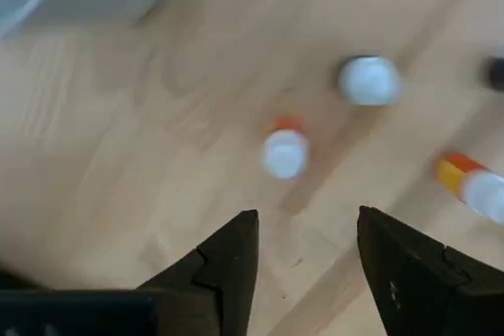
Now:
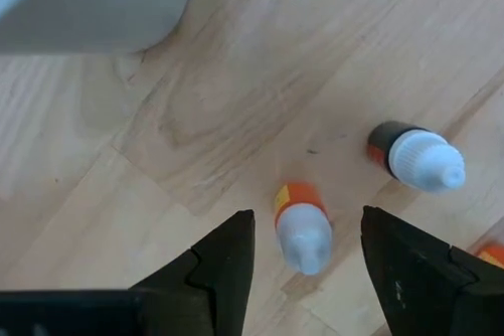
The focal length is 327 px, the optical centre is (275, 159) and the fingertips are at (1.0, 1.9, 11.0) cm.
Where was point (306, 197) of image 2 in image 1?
[288, 125]
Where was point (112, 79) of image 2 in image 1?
[118, 46]
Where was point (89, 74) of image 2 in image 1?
[99, 44]
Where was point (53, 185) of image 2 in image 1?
[84, 141]
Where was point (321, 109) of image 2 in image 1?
[292, 50]
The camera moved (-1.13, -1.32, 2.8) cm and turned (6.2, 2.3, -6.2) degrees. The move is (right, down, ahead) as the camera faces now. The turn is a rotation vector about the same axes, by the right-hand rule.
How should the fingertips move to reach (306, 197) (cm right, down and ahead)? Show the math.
In image 1: (288, 125)
Lens distortion: small
With the camera's turn undone = (288, 125) rotated by (-6.2, -2.3, 6.2) degrees = (277, 161)
Shift in y = 161 - 197 = -36 px
Pixels from centre = 161 - 159 = 2 px
Depth = (focal length × move down - pixels from centre × move ahead) / shift = (327 × (-1.32) - 2 × 2.8) / (-36) = (-431.64 - 5.6) / (-36) = -437.24 / (-36) = 12.1 cm
Right of the camera = (x - centre x) × depth / focal length = (306 - 275) × 12.1 / 327 = 1.1 cm
Down from the camera = (y - centre y) × depth / focal length = (197 - 159) × 12.1 / 327 = 1.4 cm
Offset = (right, down, depth) - fingertips = (1.1, 1.4, 12.1) - (1.0, 1.9, 11.0) = (0.1, -0.5, 1.1) cm
Would the fingertips close on that exact spot? maybe
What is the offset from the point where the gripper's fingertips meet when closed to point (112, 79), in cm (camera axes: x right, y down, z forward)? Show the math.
In image 1: (118, 46)
Lens distortion: small, but the shift is too small to rely on once the turn is undone
Depth by eye ≈ 11.9 cm
Right of the camera = (x - centre x) × depth / focal length = (112 - 275) × 11.9 / 327 = -5.9 cm
Down from the camera = (y - centre y) × depth / focal length = (79 - 159) × 11.9 / 327 = -2.9 cm
Offset = (right, down, depth) - fingertips = (-5.9, -2.9, 11.9) - (1.0, 1.9, 11.0) = (-6.9, -4.8, 0.9) cm
Would the fingertips close on that exact spot? no
